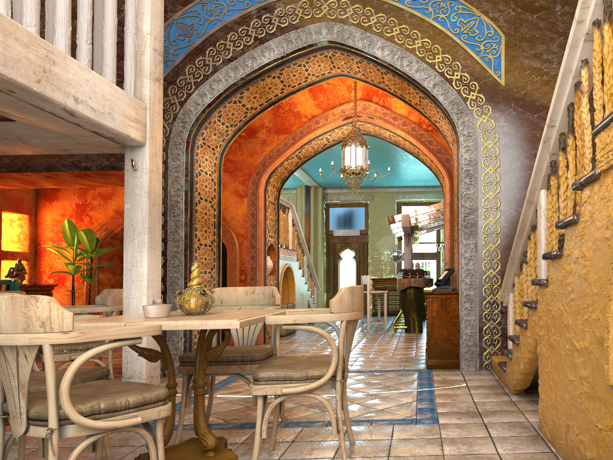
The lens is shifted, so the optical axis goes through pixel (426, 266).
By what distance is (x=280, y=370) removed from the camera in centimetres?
311

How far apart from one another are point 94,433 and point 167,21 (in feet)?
20.7

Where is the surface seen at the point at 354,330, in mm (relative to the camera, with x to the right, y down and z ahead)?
(-492, 422, 3376)

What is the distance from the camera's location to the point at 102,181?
737 cm

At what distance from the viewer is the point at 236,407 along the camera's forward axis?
4932 mm

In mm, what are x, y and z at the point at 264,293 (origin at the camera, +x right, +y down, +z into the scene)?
(-1440, 238, 4458)

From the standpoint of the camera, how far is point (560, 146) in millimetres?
3641

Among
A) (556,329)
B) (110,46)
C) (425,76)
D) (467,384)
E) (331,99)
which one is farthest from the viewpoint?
(331,99)

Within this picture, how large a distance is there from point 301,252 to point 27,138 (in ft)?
31.1

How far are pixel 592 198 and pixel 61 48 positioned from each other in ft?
12.4

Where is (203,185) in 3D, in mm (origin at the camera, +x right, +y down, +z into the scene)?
(-3215, -1138, 7202)

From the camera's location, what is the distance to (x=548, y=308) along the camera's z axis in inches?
147

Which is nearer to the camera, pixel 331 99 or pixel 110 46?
pixel 110 46

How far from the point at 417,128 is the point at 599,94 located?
7.44 metres

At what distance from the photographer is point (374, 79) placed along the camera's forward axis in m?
7.63

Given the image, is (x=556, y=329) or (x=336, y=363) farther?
(x=556, y=329)

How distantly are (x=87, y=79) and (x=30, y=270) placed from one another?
791cm

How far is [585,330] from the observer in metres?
2.89

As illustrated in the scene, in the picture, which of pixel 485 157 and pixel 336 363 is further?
pixel 485 157

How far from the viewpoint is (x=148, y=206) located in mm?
4623

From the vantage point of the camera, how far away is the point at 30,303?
7.17ft

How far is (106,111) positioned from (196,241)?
3115 millimetres

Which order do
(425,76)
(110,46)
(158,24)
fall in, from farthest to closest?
(425,76) → (158,24) → (110,46)
